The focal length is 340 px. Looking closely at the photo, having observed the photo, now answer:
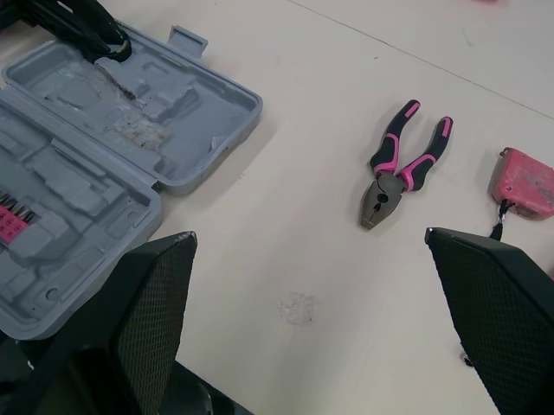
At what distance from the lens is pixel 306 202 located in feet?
0.915

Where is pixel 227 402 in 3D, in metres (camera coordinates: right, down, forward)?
(-0.033, 0.119, 0.206)

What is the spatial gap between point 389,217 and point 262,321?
0.133 m

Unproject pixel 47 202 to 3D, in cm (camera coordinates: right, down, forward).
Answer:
(-16.7, -0.4, 24.0)

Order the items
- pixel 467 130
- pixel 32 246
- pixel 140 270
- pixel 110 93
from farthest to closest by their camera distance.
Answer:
pixel 467 130, pixel 110 93, pixel 32 246, pixel 140 270

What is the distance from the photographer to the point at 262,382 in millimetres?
213

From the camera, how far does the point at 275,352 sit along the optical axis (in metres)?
0.222

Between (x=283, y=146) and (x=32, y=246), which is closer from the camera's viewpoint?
(x=32, y=246)

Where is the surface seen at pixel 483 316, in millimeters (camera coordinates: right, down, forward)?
(45, 24, 75)

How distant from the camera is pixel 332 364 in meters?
0.222

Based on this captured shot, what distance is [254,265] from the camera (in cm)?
24.8

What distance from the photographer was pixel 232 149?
295 millimetres

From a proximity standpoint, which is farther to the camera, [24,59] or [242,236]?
[24,59]

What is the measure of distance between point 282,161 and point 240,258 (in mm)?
95

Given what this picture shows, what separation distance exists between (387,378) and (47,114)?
327 millimetres

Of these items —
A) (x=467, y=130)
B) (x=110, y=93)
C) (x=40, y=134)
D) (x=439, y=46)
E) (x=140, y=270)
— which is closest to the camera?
(x=140, y=270)

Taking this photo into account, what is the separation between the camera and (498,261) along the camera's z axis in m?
0.071

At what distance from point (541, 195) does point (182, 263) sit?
32.3cm

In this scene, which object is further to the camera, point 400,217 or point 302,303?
point 400,217

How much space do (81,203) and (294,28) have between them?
30.5 centimetres

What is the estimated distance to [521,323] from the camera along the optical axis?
2.50 inches

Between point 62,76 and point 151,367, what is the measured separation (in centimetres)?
33.5

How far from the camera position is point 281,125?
31.5 cm
